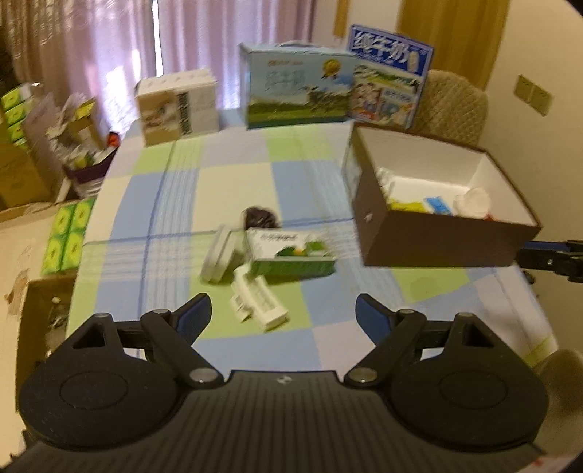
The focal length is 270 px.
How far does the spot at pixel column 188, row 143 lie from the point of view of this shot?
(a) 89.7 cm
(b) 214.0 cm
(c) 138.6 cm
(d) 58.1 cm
d
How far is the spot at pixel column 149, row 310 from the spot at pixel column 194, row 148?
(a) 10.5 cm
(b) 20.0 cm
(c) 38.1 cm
c
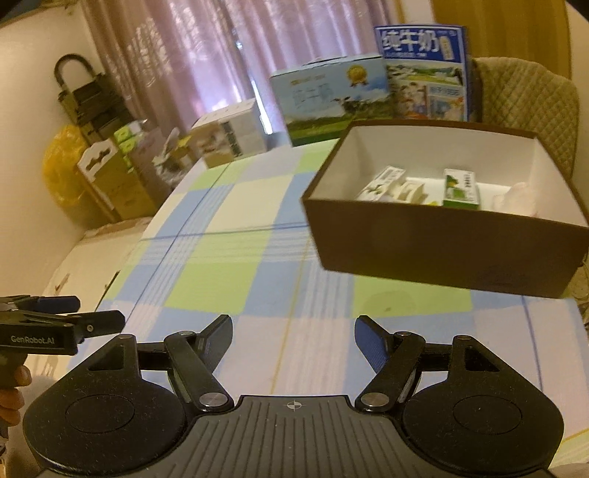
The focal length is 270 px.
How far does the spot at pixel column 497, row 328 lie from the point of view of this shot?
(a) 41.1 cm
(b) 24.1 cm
b
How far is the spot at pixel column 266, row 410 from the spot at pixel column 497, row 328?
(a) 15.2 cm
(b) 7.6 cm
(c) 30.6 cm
c
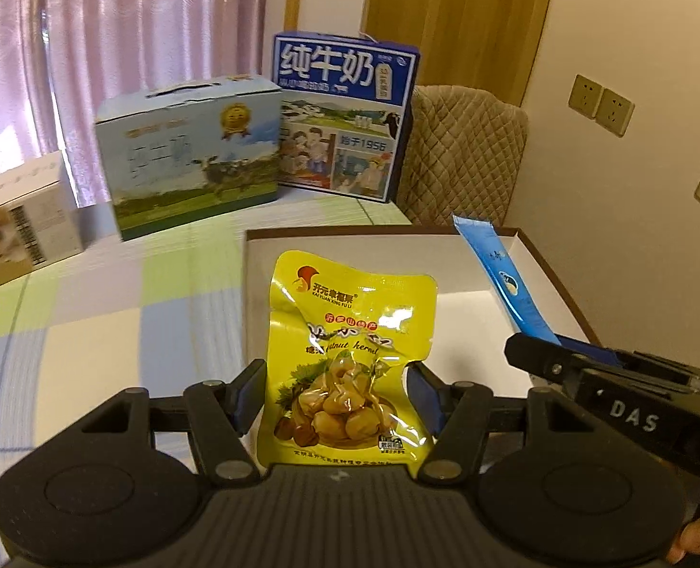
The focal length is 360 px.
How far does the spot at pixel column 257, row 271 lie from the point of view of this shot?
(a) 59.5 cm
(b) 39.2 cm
b
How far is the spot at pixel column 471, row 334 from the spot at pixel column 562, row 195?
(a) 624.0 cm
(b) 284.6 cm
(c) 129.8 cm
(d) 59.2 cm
d
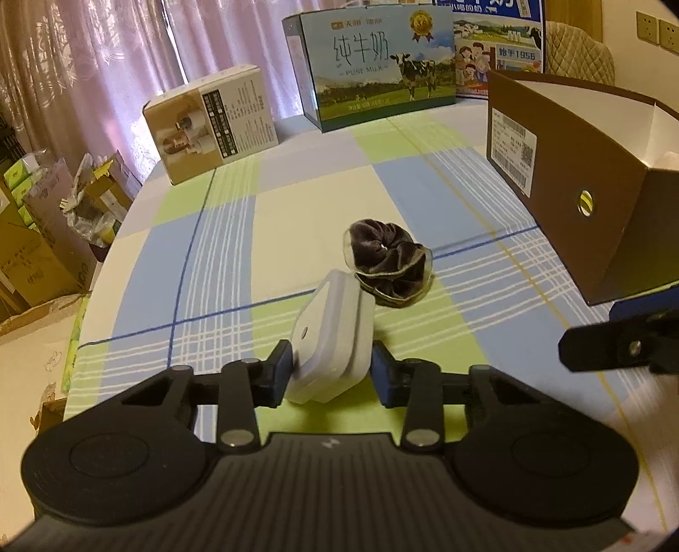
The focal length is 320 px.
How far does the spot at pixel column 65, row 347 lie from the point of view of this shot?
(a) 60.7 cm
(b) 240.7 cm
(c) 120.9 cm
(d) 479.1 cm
a
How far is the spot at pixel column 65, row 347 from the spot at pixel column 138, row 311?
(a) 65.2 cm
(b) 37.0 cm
a
